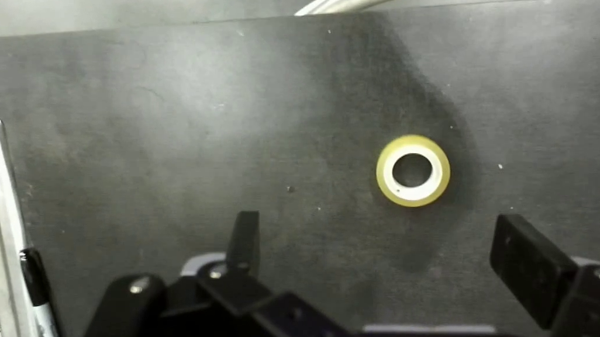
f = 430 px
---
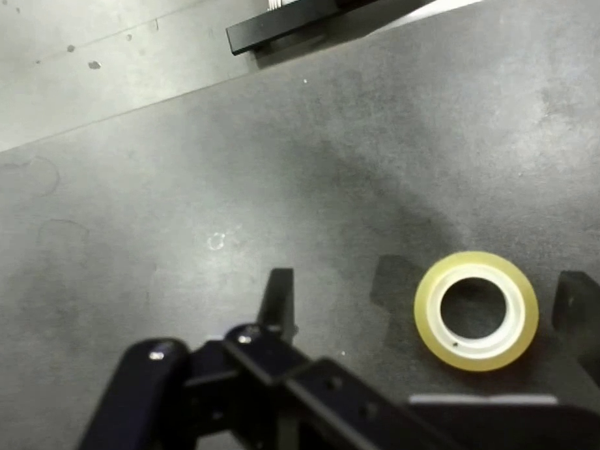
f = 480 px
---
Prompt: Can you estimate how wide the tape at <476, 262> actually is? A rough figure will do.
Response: about 5cm

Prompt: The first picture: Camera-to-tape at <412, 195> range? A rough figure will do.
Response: about 28cm

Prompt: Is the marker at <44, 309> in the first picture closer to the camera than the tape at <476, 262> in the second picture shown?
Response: no

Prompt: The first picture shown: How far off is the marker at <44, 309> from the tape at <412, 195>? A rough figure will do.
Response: about 32cm

